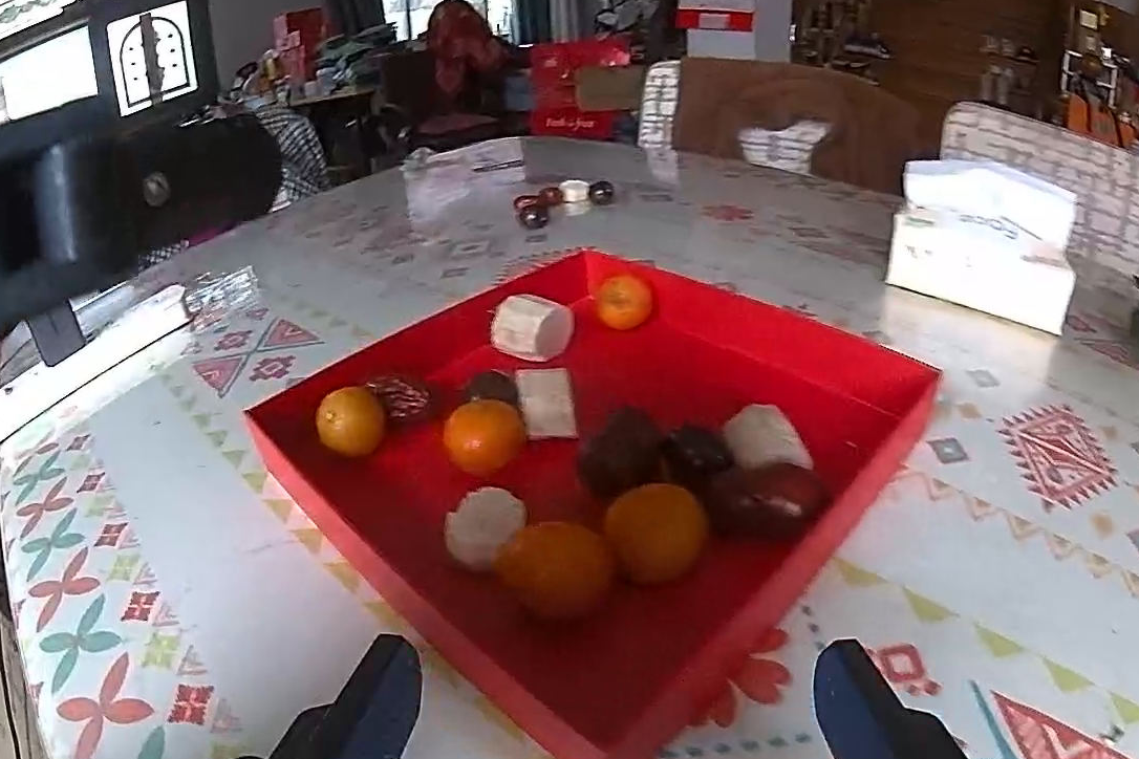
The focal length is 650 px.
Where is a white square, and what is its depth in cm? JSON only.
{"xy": [545, 403], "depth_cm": 27.2}
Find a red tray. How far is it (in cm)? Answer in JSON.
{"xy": [846, 423], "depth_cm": 29.7}
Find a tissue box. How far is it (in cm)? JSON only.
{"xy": [983, 243], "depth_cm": 37.3}
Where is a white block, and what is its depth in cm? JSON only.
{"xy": [531, 326], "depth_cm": 32.9}
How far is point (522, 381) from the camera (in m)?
0.277
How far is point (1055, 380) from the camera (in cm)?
33.4
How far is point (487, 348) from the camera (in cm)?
36.1
